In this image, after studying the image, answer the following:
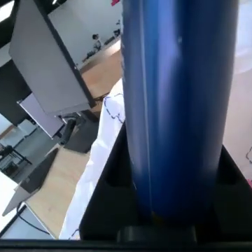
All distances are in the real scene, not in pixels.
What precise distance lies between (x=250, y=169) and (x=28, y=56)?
2.155ft

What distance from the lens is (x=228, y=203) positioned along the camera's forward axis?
2.72 inches

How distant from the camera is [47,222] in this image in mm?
504

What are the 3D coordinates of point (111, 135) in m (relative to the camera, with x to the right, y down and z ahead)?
(-0.013, 0.009, 0.228)

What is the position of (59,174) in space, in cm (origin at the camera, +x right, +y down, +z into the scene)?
(-18.4, 13.7, 66.3)

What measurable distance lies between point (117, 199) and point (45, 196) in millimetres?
601

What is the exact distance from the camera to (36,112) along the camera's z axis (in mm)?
1217

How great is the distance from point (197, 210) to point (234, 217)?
0.040 ft

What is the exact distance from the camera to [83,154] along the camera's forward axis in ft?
2.139

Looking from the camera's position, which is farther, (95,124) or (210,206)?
(95,124)

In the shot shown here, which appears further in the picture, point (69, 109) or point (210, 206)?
point (69, 109)

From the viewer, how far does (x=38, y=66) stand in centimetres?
66.5

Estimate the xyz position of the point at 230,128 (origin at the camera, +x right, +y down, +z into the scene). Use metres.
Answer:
(0.127, 0.003, 0.268)

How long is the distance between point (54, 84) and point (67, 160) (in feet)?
0.746

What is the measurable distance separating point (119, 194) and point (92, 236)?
1.5 centimetres

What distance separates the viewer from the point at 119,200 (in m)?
0.073

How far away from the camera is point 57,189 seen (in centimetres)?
59.9

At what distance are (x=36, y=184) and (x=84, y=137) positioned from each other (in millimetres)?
199

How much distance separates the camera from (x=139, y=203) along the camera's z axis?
0.070 m

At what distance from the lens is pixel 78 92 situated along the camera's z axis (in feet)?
1.723
